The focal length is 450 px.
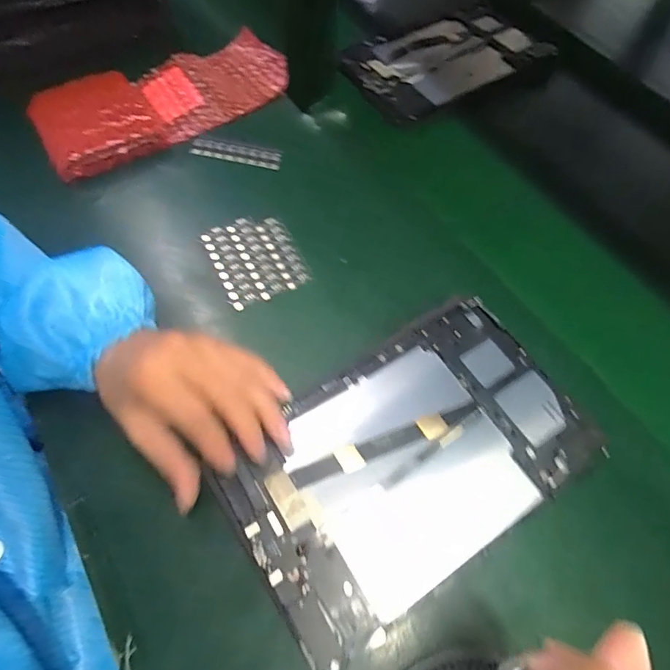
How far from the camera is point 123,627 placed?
282 mm

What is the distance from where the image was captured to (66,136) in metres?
0.47

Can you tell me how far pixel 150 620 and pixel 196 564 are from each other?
1.55 inches

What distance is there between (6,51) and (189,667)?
61.0cm

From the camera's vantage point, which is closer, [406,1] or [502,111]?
[502,111]

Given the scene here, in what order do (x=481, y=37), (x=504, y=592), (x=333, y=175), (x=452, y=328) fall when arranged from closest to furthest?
(x=504, y=592) → (x=452, y=328) → (x=333, y=175) → (x=481, y=37)

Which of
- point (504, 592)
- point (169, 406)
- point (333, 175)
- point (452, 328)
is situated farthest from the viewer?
point (333, 175)

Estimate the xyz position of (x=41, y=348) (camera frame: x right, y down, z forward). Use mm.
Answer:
(-190, 9, 296)

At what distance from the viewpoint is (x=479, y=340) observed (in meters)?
0.35

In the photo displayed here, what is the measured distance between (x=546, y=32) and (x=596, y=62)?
7.3 cm

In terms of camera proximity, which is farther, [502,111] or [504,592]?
[502,111]

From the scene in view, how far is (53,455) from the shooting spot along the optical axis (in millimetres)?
318

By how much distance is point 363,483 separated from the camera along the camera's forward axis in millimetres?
298

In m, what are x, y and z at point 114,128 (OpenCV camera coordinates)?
(-0.220, -0.206, 0.457)

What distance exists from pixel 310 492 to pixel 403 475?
63mm

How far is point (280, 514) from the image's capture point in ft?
0.94

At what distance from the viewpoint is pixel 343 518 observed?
28.5cm

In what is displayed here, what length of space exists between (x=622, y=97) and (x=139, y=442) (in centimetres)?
63.9

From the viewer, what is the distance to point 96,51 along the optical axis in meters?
0.52

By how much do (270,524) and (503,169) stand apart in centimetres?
41.5

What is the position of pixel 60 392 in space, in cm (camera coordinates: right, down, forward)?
(-19.9, 4.2, 33.2)

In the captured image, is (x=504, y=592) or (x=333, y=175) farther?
(x=333, y=175)

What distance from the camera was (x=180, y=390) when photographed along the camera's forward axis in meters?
0.26
